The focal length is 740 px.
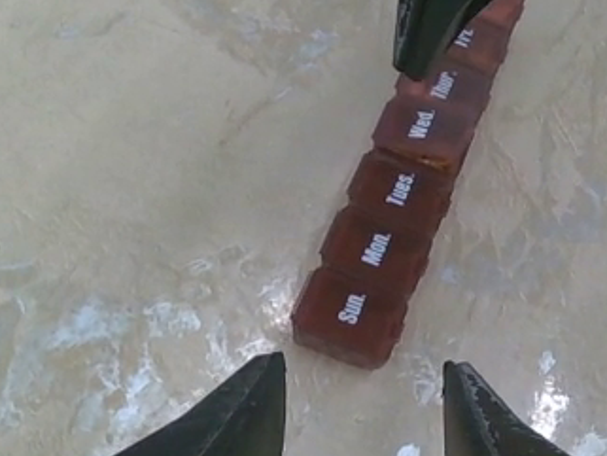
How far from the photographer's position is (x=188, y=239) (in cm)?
30.8

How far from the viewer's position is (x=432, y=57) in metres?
0.241

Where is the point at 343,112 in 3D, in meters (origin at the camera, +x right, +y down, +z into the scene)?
(0.019, -0.052, 0.338)

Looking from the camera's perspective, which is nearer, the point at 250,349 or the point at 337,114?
the point at 250,349

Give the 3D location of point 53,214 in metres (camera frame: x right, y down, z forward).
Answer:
(-0.099, -0.005, 0.311)

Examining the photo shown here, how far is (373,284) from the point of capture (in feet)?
0.910

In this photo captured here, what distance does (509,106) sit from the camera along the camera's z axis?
1.129 ft

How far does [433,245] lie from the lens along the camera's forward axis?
0.311 meters

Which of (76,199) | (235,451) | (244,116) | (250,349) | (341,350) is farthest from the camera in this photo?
(244,116)

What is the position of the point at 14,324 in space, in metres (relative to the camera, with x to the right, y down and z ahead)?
(-0.107, 0.036, 0.290)

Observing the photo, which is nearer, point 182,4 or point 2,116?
point 2,116

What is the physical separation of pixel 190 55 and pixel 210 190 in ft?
0.229

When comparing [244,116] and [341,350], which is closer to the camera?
[341,350]

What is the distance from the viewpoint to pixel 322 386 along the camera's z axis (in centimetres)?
28.3

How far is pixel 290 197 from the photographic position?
1.044 feet

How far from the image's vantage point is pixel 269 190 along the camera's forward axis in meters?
0.319

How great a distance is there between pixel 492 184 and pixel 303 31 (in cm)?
11.6

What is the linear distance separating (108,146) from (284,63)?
87mm

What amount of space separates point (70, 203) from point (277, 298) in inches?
3.63

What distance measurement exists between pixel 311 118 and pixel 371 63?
43 millimetres

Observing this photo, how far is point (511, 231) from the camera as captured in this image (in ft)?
1.035

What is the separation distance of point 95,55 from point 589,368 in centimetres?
25.4

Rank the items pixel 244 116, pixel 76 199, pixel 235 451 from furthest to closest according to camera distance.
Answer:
1. pixel 244 116
2. pixel 76 199
3. pixel 235 451
